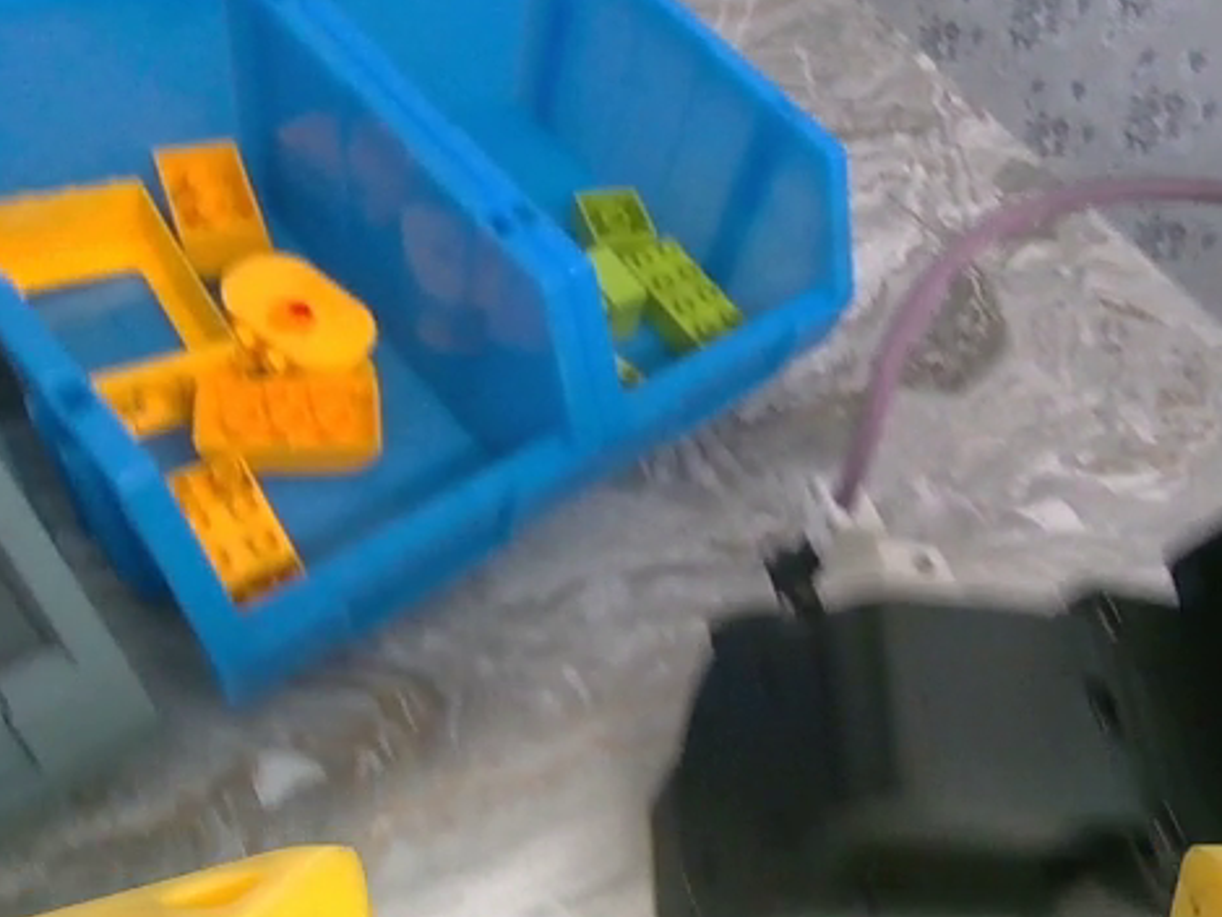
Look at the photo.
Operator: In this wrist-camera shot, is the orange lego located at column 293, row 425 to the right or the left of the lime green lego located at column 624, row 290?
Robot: left
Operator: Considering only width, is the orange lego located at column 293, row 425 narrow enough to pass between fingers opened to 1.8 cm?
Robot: nope
